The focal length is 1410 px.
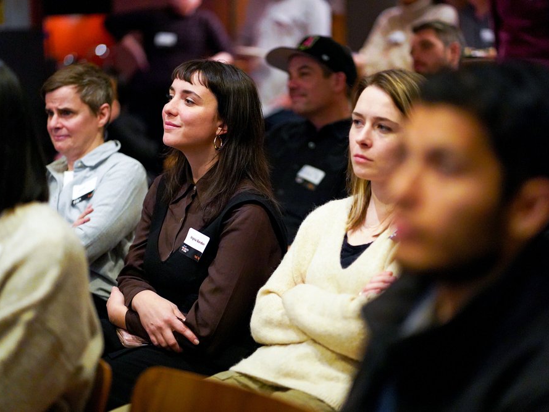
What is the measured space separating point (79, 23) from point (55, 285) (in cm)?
1397

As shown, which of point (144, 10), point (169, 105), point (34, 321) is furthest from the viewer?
point (144, 10)

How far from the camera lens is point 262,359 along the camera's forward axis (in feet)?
12.7

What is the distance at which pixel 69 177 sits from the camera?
230 inches

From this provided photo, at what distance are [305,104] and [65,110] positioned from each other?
1.59 m

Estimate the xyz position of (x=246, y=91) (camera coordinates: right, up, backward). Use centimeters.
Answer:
(-10, 41, -499)

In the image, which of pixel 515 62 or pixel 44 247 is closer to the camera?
pixel 515 62

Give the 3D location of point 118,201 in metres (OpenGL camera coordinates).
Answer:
(-0.61, 0.02, -5.47)

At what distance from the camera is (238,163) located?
4851 mm

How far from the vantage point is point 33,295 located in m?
2.88

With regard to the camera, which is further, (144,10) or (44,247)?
(144,10)

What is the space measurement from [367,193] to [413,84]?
35 centimetres

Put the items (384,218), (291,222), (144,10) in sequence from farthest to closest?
1. (144,10)
2. (291,222)
3. (384,218)

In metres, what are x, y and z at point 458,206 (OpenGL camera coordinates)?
(0.25, 0.00, -1.93)

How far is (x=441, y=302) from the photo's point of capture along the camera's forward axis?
2216 mm

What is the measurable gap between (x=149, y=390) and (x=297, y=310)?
38.8 inches

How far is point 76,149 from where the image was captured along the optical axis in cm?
590

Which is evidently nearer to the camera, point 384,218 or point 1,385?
point 1,385

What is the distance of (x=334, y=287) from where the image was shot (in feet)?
12.5

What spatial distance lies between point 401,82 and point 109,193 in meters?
1.69

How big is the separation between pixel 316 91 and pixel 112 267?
6.34 ft

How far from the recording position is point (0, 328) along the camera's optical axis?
2.90 m

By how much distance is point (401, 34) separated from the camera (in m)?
9.30
